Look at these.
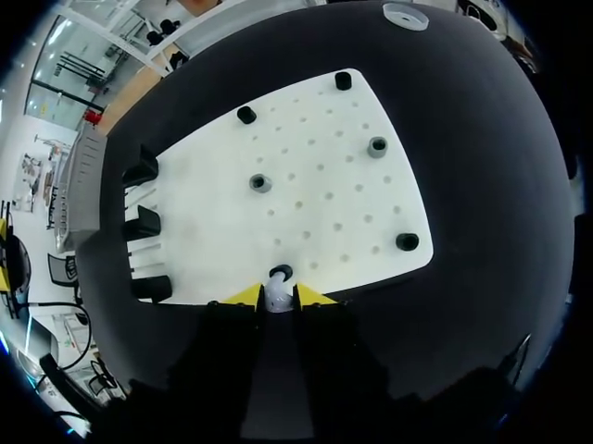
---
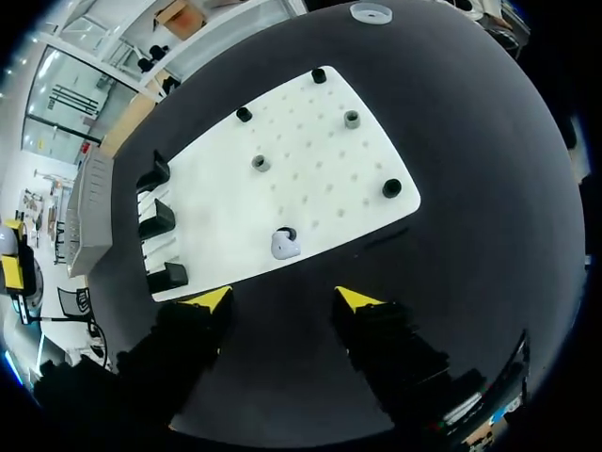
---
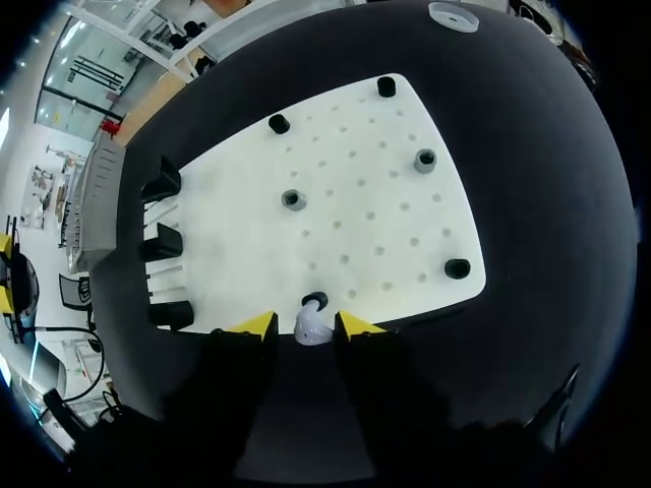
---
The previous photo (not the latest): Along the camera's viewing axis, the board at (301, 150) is 6.0 in out.
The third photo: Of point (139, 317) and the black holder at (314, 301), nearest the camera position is the black holder at (314, 301).
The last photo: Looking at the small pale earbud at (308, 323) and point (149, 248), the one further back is point (149, 248).
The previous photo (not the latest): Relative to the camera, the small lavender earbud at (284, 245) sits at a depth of 4.5 in.
